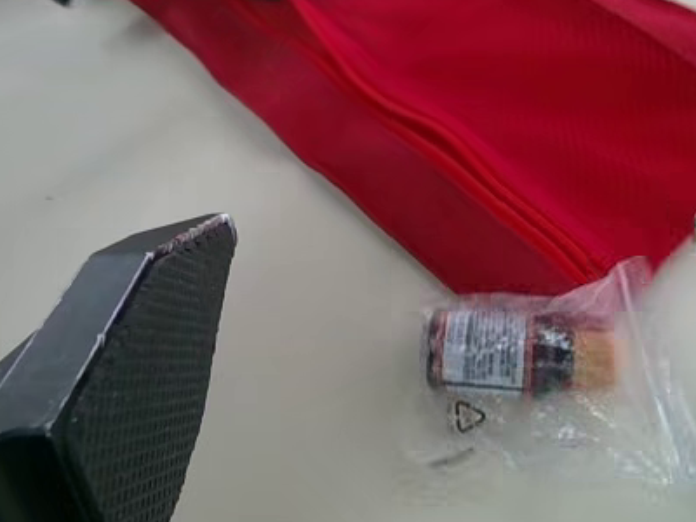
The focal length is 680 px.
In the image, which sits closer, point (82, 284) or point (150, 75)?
point (82, 284)

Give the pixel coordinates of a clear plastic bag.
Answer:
(512, 348)

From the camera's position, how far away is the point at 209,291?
94 mm

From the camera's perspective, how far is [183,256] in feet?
0.277

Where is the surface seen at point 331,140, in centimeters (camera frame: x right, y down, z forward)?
(-0.7, -5.2, 28.7)

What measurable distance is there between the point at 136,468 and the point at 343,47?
0.259m

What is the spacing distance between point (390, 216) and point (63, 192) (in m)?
0.141

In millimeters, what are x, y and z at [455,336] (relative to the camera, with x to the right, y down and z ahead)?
(35, 25, 226)

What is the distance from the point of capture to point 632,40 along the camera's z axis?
291 millimetres

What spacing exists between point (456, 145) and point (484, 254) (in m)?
0.048

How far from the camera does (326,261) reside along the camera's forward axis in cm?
26.4

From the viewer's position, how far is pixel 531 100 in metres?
0.279

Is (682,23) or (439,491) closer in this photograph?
(439,491)

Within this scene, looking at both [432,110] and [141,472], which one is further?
[432,110]

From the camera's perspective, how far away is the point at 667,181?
0.855 feet

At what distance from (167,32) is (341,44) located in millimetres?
95

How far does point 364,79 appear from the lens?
292 millimetres

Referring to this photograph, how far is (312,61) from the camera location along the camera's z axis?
303 mm
